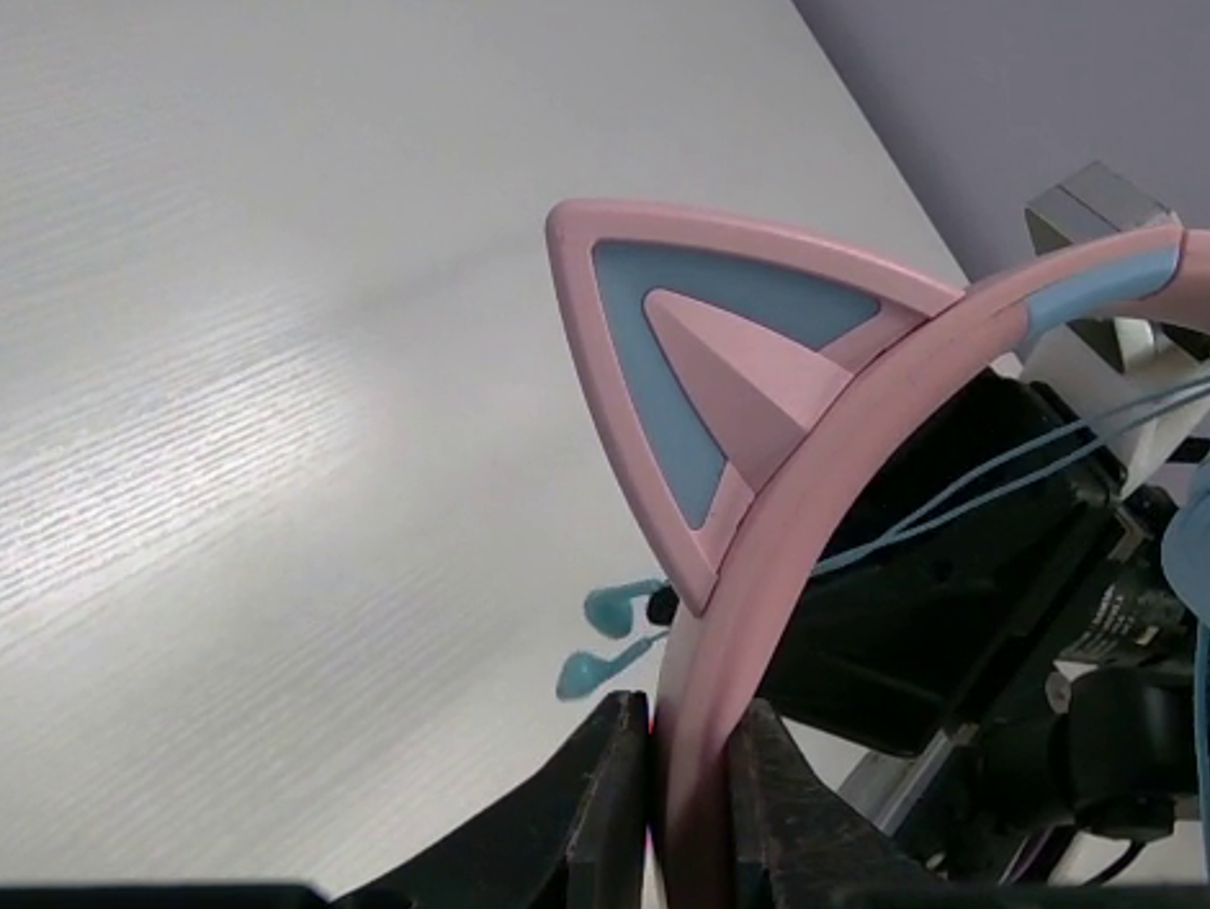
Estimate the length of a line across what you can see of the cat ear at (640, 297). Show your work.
True size ≈ 4.1 cm
Edge pixels: (549, 223), (806, 434)
Size in pixels = √((806 - 549)² + (434 - 223)²) = 333 px
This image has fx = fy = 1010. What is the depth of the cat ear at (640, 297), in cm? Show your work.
Distance = focal length · true size / size in pixels = 1010 · 4.1 / 333 = 12.4 cm
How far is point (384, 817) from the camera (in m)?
0.40
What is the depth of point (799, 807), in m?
0.10
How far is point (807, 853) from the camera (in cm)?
8.7
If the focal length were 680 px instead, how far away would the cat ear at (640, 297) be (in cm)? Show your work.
Distance = focal length · true size / size in pixels = 680 · 4.1 / 333 = 8.4 cm
